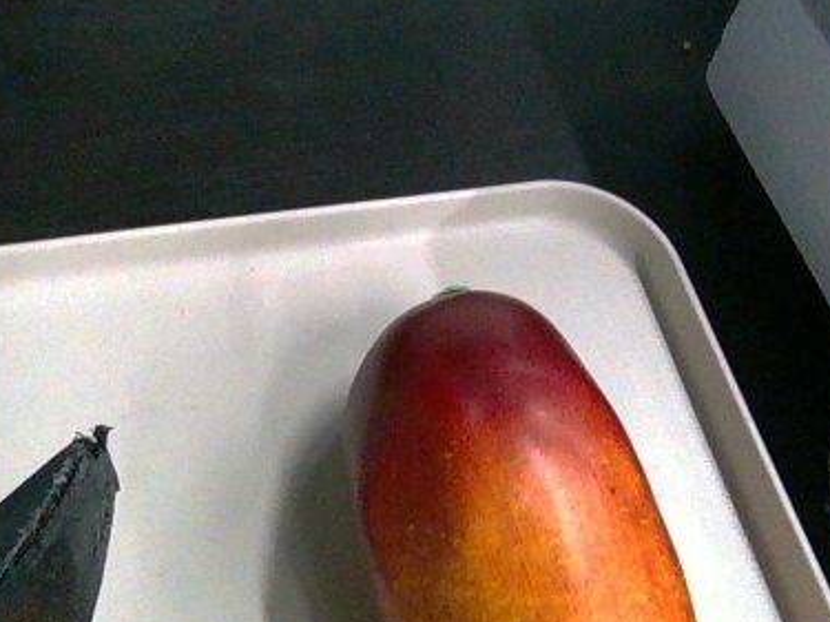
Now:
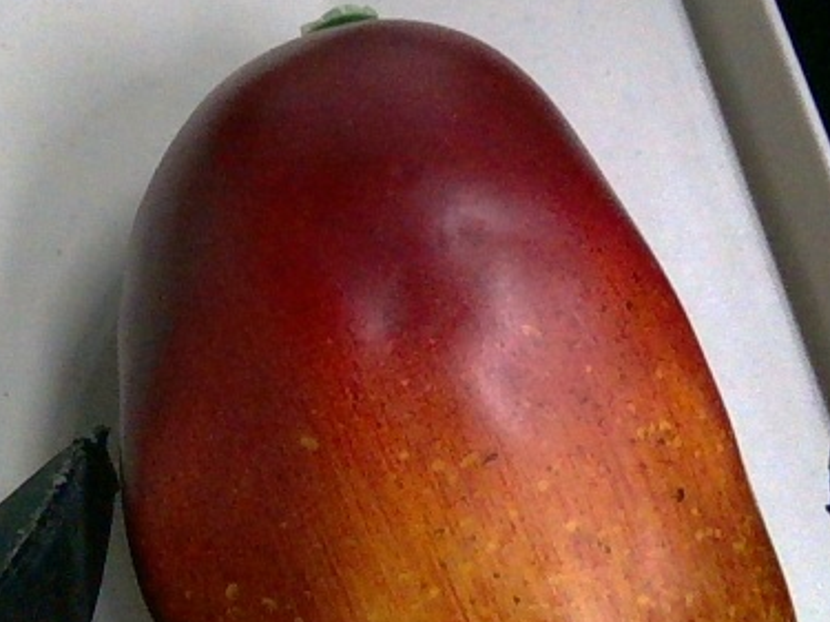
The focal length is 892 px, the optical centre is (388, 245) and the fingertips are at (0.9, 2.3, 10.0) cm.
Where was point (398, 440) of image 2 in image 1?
[487, 453]
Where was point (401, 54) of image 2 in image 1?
[484, 304]
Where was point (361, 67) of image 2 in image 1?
[465, 309]
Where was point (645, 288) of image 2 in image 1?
[599, 407]
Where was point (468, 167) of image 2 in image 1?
[517, 350]
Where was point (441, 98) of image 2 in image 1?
[504, 323]
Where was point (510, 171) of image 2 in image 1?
[536, 353]
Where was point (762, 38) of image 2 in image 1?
[688, 310]
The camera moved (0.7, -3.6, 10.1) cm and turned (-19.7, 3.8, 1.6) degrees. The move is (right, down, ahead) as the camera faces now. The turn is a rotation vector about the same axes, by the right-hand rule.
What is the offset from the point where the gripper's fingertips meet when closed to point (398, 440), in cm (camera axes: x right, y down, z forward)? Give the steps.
In image 1: (487, 453)
Lens distortion: small
Corrected for the turn = (487, 453) rotated by (19.7, -3.8, -1.6) degrees = (427, 140)
Parallax in y = 140 - 440 = -300 px
Pixels from centre = 140 - 245 = -105 px
Depth = (focal length · move down - pixels from centre · move ahead) / parallax = (892 · (-3.6) - (-105) · 10.1) / (-300) = (-3211.2 - (-1060.5)) / (-300) = -2150.7 / (-300) = 7.2 cm
Right of the camera = (x - centre x) · depth / focal length = (398 - 388) · 7.2 / 892 = 0.1 cm
Down from the camera = (y - centre y) · depth / focal length = (440 - 245) · 7.2 / 892 = 1.6 cm
From the fingertips = (right, down, depth) - fingertips = (0.1, 1.6, 7.2) - (0.9, 2.3, 10.0) = (-0.8, -0.7, -2.8) cm
Between the fingers? no
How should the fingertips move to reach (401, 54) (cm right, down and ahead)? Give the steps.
In image 1: (484, 304)
Lens distortion: small
Corrected for the turn = (484, 304) rotated by (19.7, -3.8, -1.6) degrees = (424, -11)
Parallax in y = -11 - 54 = -65 px
Pixels from centre = -11 - 245 = -256 px
Depth = (focal length · move down - pixels from centre · move ahead) / parallax = (892 · (-3.6) - (-256) · 10.1) / (-65) = (-3211.2 - (-2585.6)) / (-65) = -625.6 / (-65) = 9.6 cm
Right of the camera = (x - centre x) · depth / focal length = (401 - 388) · 9.6 / 892 = 0.1 cm
Down from the camera = (y - centre y) · depth / focal length = (54 - 245) · 9.6 / 892 = -2.1 cm
From the fingertips = (right, down, depth) - fingertips = (0.1, -2.1, 9.6) - (0.9, 2.3, 10.0) = (-0.8, -4.4, -0.4) cm
Between the fingers? no
